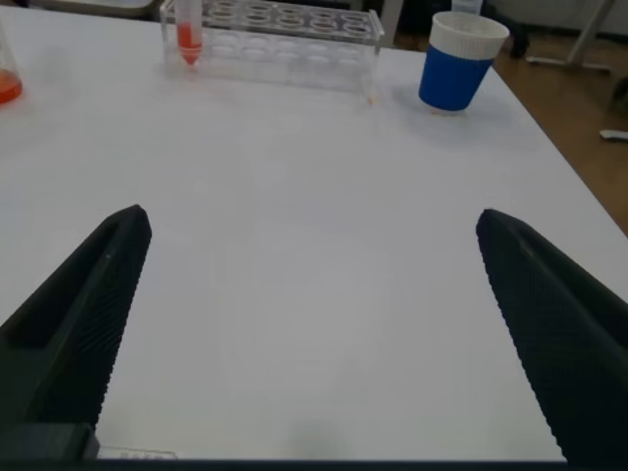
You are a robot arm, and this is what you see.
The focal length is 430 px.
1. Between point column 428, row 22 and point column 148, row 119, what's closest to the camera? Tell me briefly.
The nearer one is point column 148, row 119.
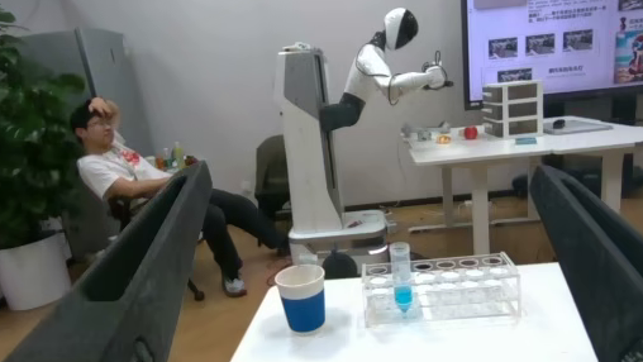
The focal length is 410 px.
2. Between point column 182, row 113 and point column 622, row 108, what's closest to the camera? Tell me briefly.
The nearer one is point column 622, row 108.
